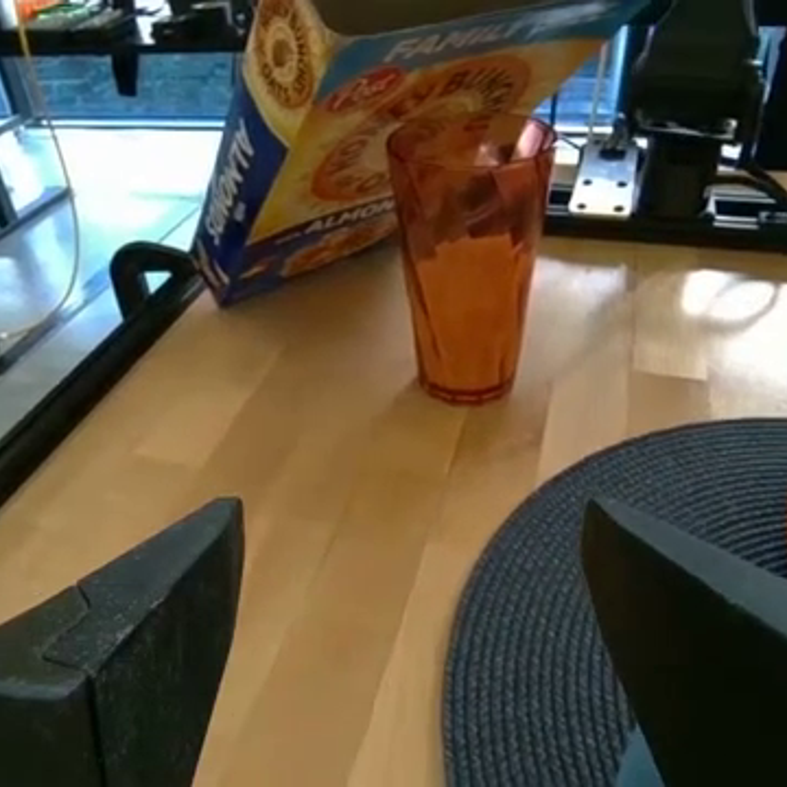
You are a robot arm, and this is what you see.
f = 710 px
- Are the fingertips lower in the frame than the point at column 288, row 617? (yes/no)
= no
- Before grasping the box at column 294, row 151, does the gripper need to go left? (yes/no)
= yes
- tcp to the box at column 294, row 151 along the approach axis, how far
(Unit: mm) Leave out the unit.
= 325
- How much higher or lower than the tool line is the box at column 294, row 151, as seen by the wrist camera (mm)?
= up by 51
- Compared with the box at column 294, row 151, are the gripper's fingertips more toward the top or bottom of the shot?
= bottom
